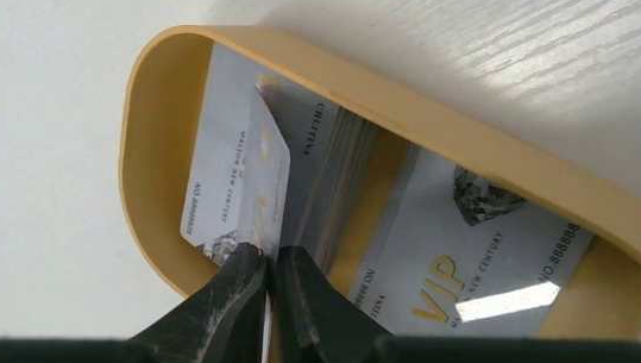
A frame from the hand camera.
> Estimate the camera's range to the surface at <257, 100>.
approx. 0.16 m
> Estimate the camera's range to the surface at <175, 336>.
approx. 0.08 m
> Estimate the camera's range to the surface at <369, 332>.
approx. 0.08 m
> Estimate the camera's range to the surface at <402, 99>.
approx. 0.15 m
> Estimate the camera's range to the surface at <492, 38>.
approx. 0.15 m
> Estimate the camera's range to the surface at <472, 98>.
approx. 0.16 m
